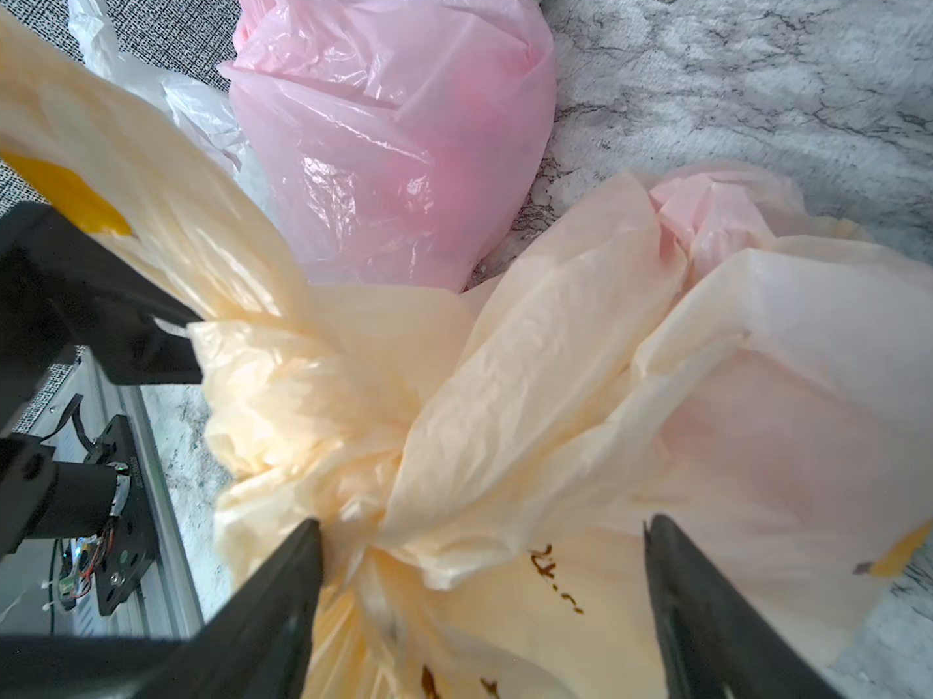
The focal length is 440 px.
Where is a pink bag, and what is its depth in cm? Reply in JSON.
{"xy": [391, 73], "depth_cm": 27.3}
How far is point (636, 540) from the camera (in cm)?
15.5
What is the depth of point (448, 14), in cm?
27.8
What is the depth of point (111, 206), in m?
0.11
